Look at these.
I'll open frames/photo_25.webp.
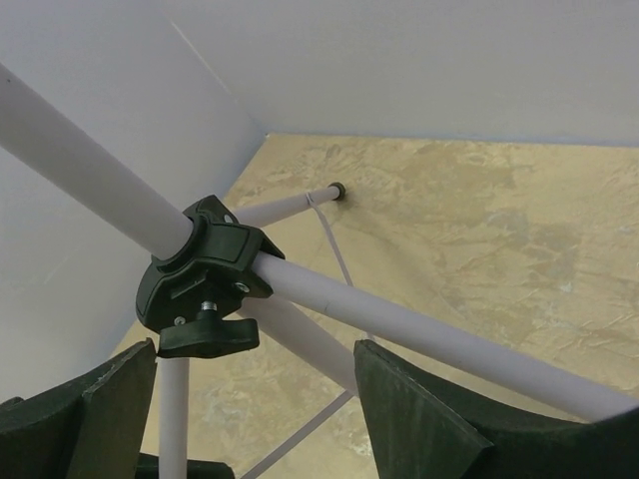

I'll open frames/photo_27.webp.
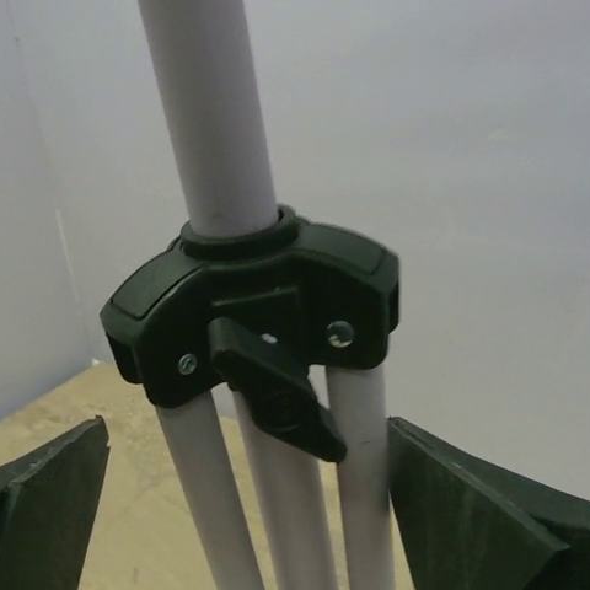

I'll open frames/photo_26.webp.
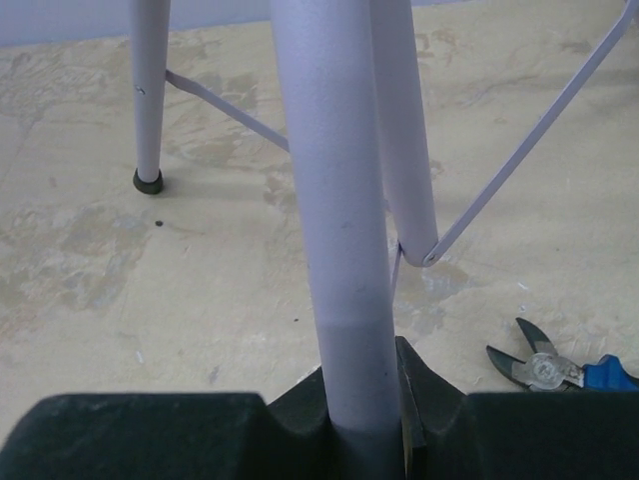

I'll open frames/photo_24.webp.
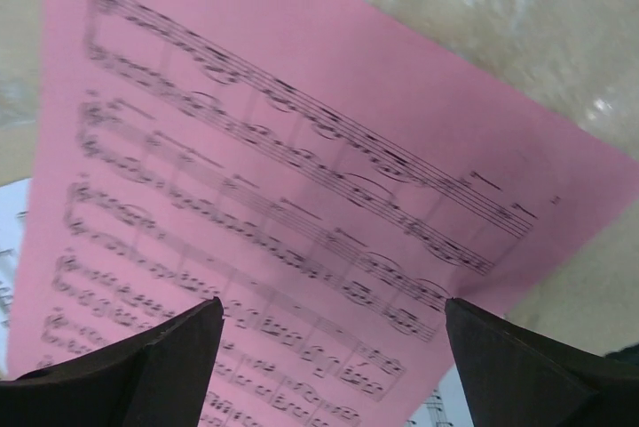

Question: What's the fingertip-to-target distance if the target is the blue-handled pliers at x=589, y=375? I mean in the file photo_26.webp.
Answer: approx. 11.5 cm

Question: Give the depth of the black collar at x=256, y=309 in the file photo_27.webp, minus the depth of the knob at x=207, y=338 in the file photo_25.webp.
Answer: -5.4 cm

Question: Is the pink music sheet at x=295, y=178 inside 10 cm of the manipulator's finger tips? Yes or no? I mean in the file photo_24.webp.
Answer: yes

